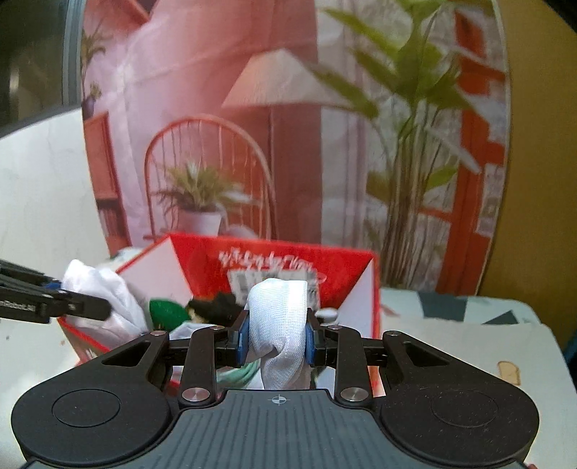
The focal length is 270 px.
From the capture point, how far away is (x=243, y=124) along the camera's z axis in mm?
542

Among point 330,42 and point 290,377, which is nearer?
point 290,377

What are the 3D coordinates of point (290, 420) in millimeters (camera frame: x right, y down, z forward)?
(3, 36, 49)

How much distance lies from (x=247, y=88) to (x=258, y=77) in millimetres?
35

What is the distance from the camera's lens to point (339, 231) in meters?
0.58

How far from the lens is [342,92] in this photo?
17.41 inches

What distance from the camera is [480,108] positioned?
34.2 cm

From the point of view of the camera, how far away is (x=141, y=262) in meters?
0.34

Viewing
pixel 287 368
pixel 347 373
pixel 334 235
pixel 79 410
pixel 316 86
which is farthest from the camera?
pixel 334 235

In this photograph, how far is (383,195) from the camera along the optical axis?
19.96 inches

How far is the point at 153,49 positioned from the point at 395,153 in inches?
26.04

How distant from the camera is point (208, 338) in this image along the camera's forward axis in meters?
0.09

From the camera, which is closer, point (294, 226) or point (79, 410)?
point (79, 410)

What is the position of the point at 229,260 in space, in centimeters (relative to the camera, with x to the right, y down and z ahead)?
(-6.7, 1.2, 37.7)

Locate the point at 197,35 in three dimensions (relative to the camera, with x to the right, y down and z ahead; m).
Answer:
(-0.188, -0.514, 0.465)

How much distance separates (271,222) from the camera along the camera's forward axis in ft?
2.09

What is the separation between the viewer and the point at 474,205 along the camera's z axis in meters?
0.43

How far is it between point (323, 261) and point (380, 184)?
26.8cm

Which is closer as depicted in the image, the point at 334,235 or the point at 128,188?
the point at 334,235

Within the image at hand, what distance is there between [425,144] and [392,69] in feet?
0.52

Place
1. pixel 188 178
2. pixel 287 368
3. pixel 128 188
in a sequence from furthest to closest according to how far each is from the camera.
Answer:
pixel 128 188
pixel 188 178
pixel 287 368

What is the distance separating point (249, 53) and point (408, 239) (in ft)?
1.71

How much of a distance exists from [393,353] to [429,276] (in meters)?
0.54
